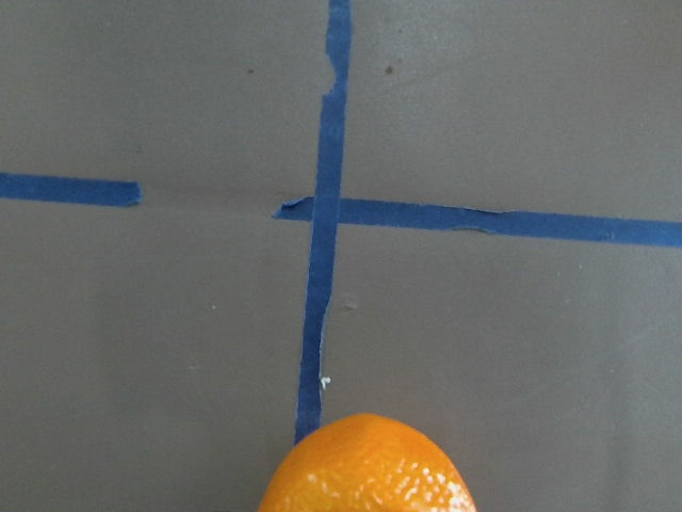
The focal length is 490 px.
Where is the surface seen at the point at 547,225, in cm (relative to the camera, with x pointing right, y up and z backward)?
(8.1, 1.1, -19.5)

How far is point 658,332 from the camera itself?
0.639 ft

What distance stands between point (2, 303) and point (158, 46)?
0.382 feet

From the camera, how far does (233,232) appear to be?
192mm

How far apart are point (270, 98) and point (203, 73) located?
2.8 centimetres

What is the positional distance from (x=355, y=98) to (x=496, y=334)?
0.108 m

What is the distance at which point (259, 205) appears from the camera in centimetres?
19.2

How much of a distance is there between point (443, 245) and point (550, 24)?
0.329 feet

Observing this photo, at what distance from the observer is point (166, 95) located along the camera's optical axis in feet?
0.634

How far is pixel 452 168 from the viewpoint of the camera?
0.640ft

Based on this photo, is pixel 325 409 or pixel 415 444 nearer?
pixel 415 444

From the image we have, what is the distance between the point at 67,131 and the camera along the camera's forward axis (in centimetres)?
19.2

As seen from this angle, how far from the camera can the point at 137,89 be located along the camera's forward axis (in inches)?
7.61

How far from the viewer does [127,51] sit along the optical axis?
0.635 feet

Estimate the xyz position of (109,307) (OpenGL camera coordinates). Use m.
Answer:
(-0.090, -0.021, -0.190)

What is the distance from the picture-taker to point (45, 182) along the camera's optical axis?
191mm

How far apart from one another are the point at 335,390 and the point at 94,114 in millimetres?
143

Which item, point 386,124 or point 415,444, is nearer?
point 415,444

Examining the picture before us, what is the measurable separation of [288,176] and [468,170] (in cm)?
7.1

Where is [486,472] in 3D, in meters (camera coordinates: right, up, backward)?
(0.056, -0.084, -0.190)

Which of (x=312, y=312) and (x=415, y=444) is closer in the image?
(x=415, y=444)
